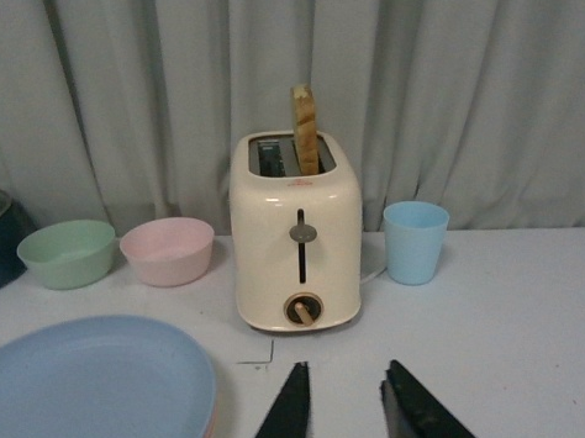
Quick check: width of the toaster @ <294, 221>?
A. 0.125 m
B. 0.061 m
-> A. 0.125 m
